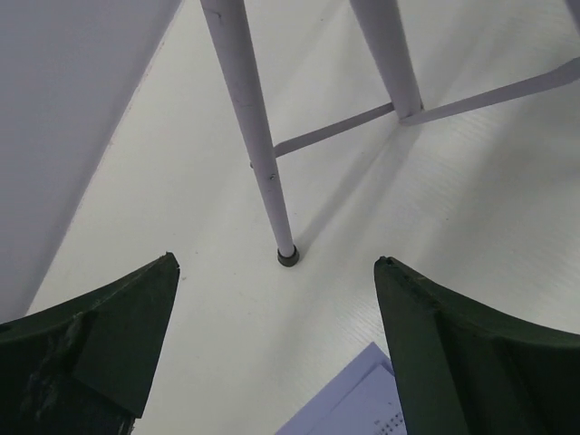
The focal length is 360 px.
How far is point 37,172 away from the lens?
0.42 meters

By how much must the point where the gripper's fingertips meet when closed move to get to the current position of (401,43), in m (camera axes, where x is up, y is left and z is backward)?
(0.116, -0.066, -0.043)

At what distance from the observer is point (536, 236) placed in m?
0.26

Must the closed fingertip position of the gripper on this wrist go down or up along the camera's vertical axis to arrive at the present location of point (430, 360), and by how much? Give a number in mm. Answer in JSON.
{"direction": "down", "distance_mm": 18}

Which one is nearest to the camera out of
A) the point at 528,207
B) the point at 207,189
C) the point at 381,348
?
the point at 528,207

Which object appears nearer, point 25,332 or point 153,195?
point 25,332

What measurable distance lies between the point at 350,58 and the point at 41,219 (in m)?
0.43

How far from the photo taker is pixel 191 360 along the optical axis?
37.7 cm

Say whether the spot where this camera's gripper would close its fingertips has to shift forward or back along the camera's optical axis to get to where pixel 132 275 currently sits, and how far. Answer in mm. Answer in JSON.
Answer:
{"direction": "back", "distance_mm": 29}

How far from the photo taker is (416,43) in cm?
30.8

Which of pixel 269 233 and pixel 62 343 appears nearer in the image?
pixel 62 343

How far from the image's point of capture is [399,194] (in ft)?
0.99

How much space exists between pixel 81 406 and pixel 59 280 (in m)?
0.48

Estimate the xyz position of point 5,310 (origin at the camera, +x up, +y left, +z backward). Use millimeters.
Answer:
(-123, 397, -487)

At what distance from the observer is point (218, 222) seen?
0.38 meters

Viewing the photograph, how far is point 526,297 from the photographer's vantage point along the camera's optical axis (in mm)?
260

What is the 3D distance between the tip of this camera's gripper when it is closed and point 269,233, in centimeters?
20.3

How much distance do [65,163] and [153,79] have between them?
6.02 inches

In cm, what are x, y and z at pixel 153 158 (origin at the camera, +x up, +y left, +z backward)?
(7.6, 16.7, -42.4)

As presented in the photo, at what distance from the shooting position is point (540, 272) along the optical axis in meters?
0.26

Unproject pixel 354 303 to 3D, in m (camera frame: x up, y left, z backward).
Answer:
(-0.071, -0.055, -0.311)

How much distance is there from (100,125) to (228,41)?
0.40 meters

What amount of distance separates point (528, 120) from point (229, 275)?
295mm

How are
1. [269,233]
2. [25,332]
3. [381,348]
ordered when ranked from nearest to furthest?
[25,332] < [381,348] < [269,233]

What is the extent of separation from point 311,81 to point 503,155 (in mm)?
184

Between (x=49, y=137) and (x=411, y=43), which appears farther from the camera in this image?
(x=49, y=137)

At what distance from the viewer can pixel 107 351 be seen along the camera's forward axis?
0.305ft
